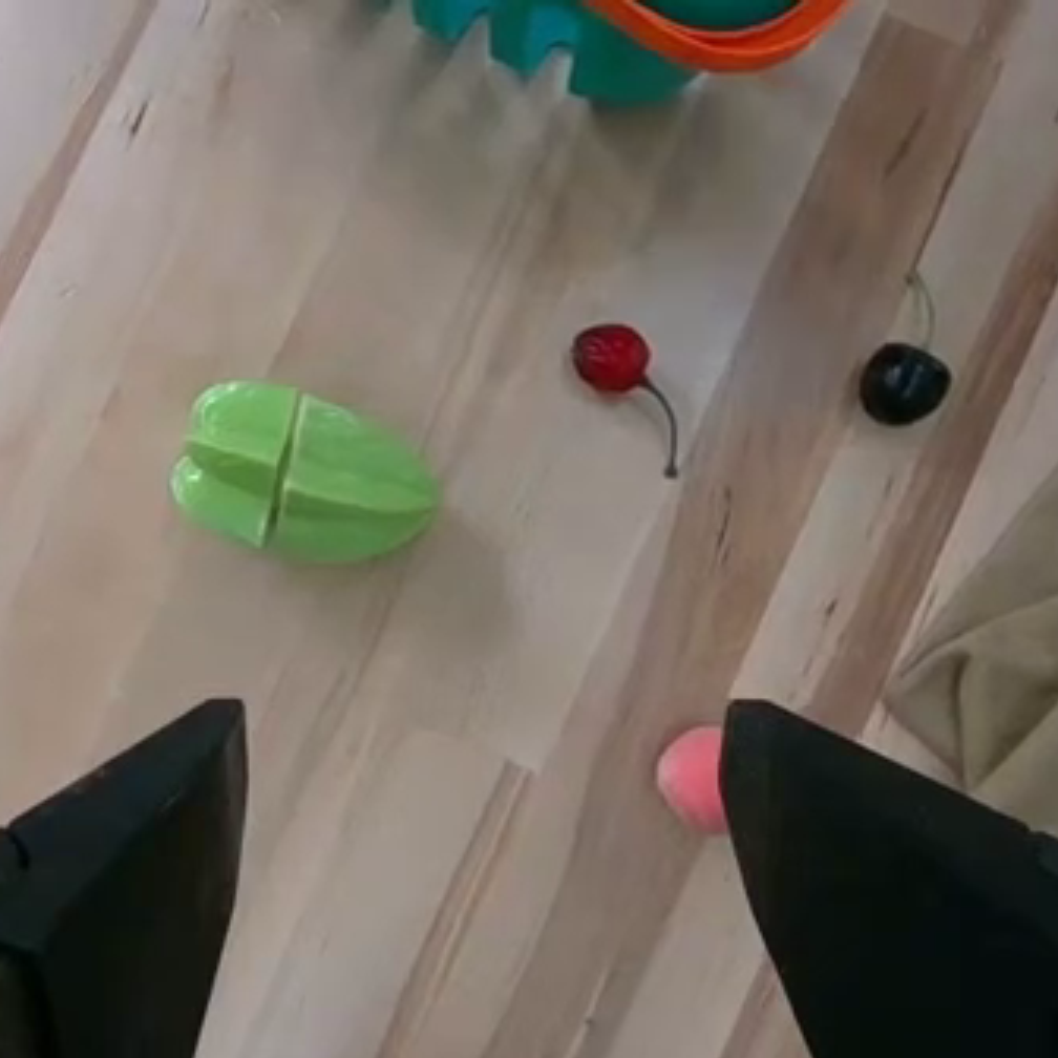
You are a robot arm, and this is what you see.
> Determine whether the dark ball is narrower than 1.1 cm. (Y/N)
N
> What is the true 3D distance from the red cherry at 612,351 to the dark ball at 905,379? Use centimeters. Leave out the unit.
9
